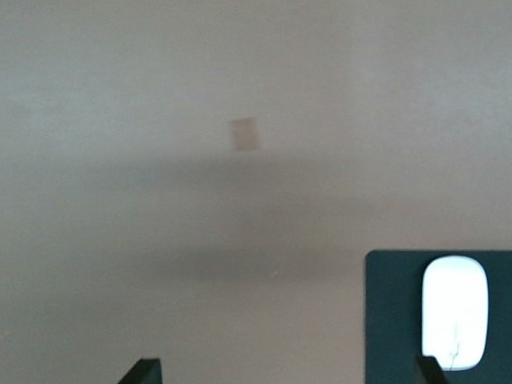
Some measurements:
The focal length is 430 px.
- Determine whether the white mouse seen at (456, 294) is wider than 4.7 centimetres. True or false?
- true
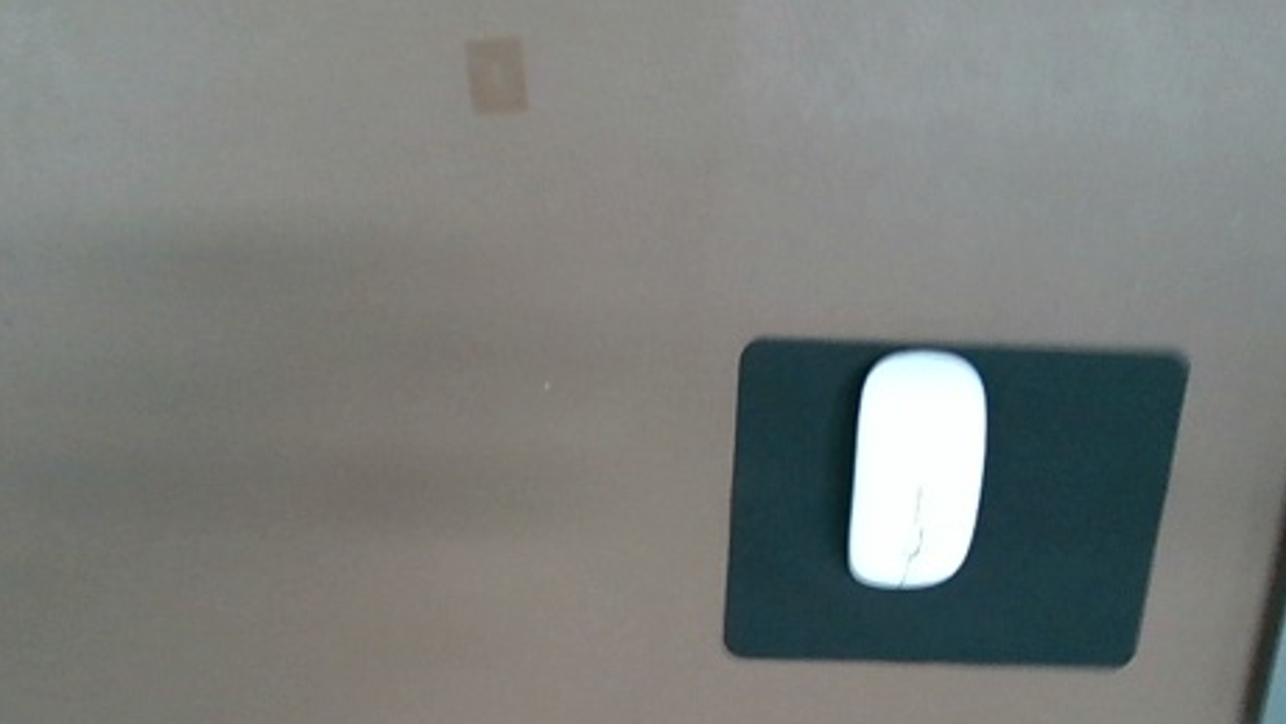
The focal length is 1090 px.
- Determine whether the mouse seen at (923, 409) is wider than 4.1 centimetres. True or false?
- true
